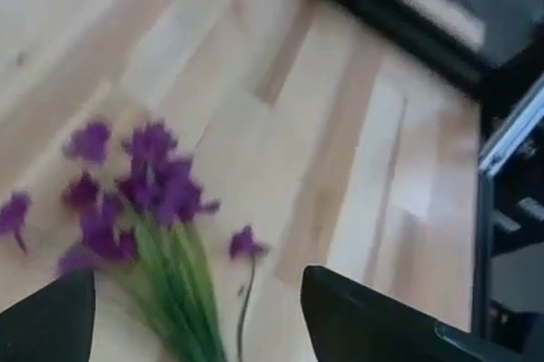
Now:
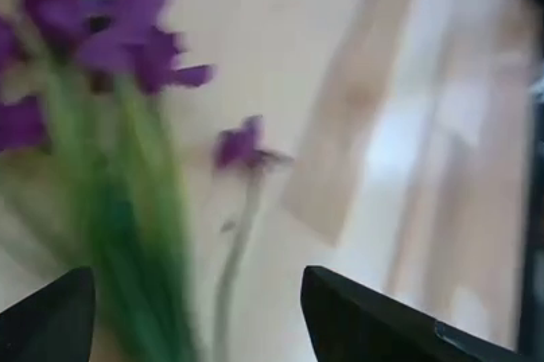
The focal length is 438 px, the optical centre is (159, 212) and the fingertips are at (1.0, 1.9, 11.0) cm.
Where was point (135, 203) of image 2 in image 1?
[184, 284]
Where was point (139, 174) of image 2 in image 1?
[185, 266]
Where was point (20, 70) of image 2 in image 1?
[121, 215]
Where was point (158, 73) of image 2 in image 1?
[190, 209]
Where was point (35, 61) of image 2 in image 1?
[126, 213]
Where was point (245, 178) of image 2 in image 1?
[249, 262]
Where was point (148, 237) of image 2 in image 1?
[194, 301]
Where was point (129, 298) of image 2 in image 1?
[186, 333]
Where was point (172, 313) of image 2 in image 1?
[212, 339]
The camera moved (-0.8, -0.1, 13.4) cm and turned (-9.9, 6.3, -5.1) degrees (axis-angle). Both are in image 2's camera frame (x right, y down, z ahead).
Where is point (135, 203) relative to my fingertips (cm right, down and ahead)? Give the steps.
Match in image 1: (184, 284)
Lens distortion: small
Without the rotation = (184, 284) rotated by (9.9, -6.3, 5.1) degrees = (133, 207)
Parallax in y = 207 - 203 = 4 px, too small to triangulate
Estimated depth ~ 15.3 cm
Right of the camera = (x - centre x) * depth / focal length = (135 - 159) * 15.3 / 438 = -0.8 cm
Down from the camera = (y - centre y) * depth / focal length = (203 - 212) * 15.3 / 438 = -0.3 cm
Offset = (right, down, depth) - fingertips = (-0.8, -0.3, 15.3) - (1.0, 1.9, 11.0) = (-1.8, -2.2, 4.3) cm
Between the fingers? no
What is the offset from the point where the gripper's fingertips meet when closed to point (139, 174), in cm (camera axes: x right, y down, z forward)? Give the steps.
Match in image 1: (185, 266)
Lens distortion: small
Without the rotation = (185, 266) rotated by (9.9, -6.3, 5.1) degrees = (135, 190)
Parallax in y = 190 - 174 = 16 px
Pixels from centre = 190 - 212 = -22 px
Depth = (focal length * move down - pixels from centre * move ahead) / parallax = (438 * (-0.1) - (-22) * 13.4) / 16 = (-43.8 - (-294.8)) / 16 = 251 / 16 = 15.7 cm
Right of the camera = (x - centre x) * depth / focal length = (139 - 159) * 15.7 / 438 = -0.7 cm
Down from the camera = (y - centre y) * depth / focal length = (174 - 212) * 15.7 / 438 = -1.4 cm
Offset = (right, down, depth) - fingertips = (-0.7, -1.4, 15.7) - (1.0, 1.9, 11.0) = (-1.7, -3.3, 4.7) cm
Between the fingers? no
